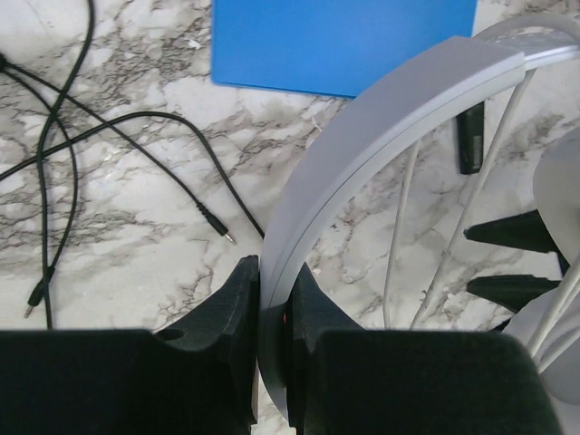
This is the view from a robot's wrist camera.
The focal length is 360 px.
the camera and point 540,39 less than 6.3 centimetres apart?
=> No
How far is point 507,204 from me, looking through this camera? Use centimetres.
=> 39.7 centimetres
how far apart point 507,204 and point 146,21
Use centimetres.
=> 39.8 centimetres
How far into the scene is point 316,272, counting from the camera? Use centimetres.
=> 34.7 centimetres
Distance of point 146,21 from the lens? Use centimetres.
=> 26.3 centimetres
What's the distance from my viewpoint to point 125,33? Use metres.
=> 0.261 metres
